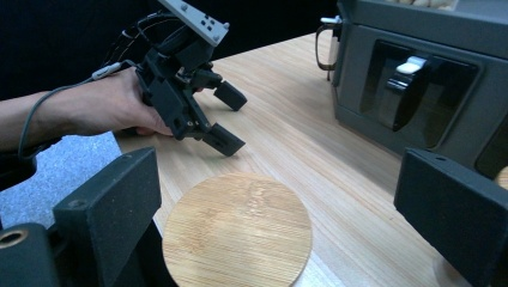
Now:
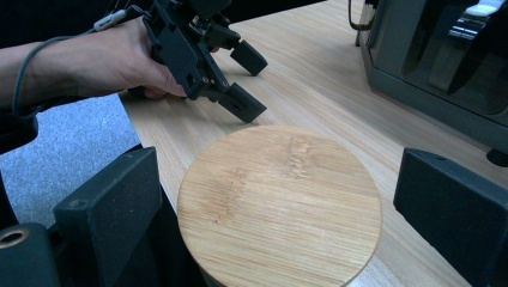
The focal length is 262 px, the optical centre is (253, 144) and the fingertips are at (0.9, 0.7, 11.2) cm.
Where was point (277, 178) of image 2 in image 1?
[238, 217]
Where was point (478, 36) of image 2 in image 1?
[409, 87]
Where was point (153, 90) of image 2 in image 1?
[145, 128]
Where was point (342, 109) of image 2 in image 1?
[312, 141]
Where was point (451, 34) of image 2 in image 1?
[388, 85]
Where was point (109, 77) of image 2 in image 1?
[106, 120]
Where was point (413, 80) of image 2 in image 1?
[369, 117]
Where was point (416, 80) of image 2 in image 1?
[371, 117]
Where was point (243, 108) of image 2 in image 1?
[224, 144]
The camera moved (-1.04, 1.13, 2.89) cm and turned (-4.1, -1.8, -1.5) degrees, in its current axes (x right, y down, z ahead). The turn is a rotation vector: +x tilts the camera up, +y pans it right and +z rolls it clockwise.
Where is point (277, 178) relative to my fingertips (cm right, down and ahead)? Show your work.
Same point in image 1: (238, 217)
Lens distortion: small
With the camera's turn undone = (238, 217) rotated by (4.1, 1.8, 1.5) degrees = (245, 197)
Disparity in x = 245 − 277 = -32 px
Pixels from centre = 245 − 253 = -8 px
Depth = (focal length × move right − pixels from centre × move ahead) / disparity = (262 × (-1.04) − (-8) × 2.89) / (-32) = (-272.48 − (-23.12)) / (-32) = -249.36 / (-32) = 7.8 cm
Right of the camera = (x − centre x) × depth / focal length = (277 − 253) × 7.8 / 262 = 0.7 cm
Down from the camera = (y − centre y) × depth / focal length = (178 − 144) × 7.8 / 262 = 1.0 cm
Offset = (right, down, depth) − fingertips = (0.7, 1.0, 7.8) − (0.9, 0.7, 11.2) = (-0.2, 0.3, -3.4) cm
Between the fingers? maybe
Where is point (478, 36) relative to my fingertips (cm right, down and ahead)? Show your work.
Same point in image 1: (409, 87)
Lens distortion: small
With the camera's turn undone = (409, 87) rotated by (4.1, 1.8, 1.5) degrees = (425, 70)
Disparity in x = 425 − 478 = -53 px
Pixels from centre = 425 − 253 = 172 px
Depth = (focal length × move right − pixels from centre × move ahead) / disparity = (262 × (-1.04) − 172 × 2.89) / (-53) = (-272.48 − 497.08) / (-53) = -769.56 / (-53) = 14.5 cm
Right of the camera = (x − centre x) × depth / focal length = (478 − 253) × 14.5 / 262 = 12.5 cm
Down from the camera = (y − centre y) × depth / focal length = (36 − 144) × 14.5 / 262 = -6.0 cm
Offset = (right, down, depth) − fingertips = (12.5, -6.0, 14.5) − (0.9, 0.7, 11.2) = (11.6, -6.7, 3.3) cm
Between the fingers? no
